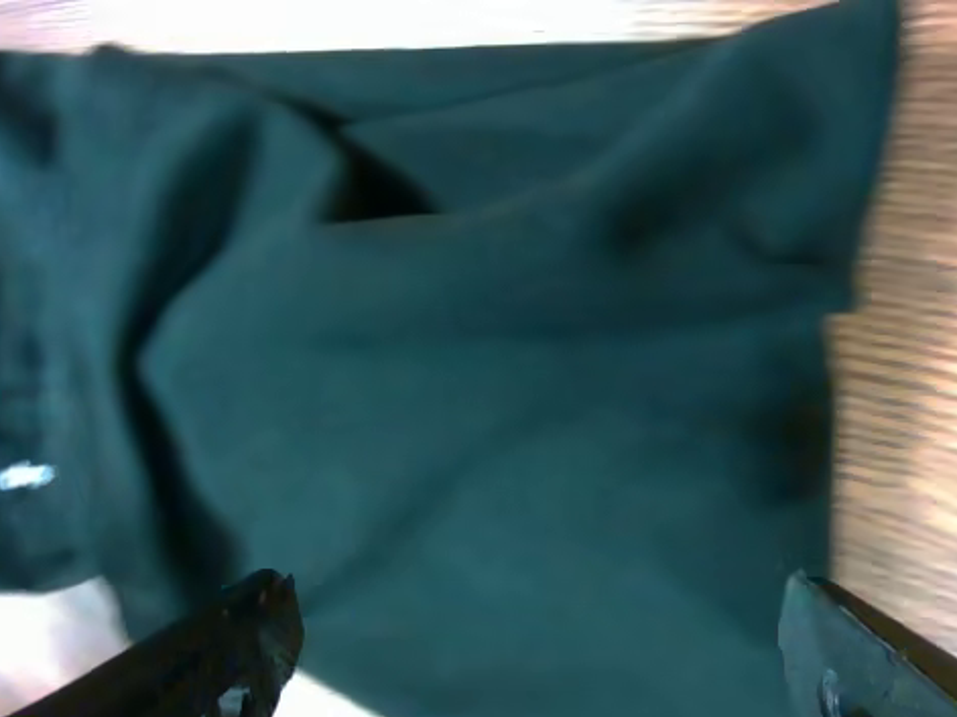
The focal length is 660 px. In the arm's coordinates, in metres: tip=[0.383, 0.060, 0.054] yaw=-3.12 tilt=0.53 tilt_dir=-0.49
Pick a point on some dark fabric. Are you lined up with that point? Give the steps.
Dark fabric: at (395, 301)
Spot straight below the gripper: (669, 472)
Error right in the image ≈ -0.070 m
Error up in the image ≈ 0.037 m
Image right, in the arm's axes = (cos(yaw), sin(yaw)) = (cos(-3.12), sin(-3.12)) = (-1.000, -0.022)
Image up, in the arm's axes = (-sin(yaw), cos(yaw)) = (0.022, -1.000)
Move = error right * image right + error up * image up = -0.070 * (-1.000, -0.022) + 0.037 * (0.022, -1.000) = (0.071, -0.035) m
Target = tip + move = (0.383, 0.060) + (0.071, -0.035) = (0.454, 0.025) m
Distance to move = sqrt(0.071^2 + (-0.035)^2) = 0.079 m
Lined up (within 0.02 m)? 0.079 >= 0.02, so no
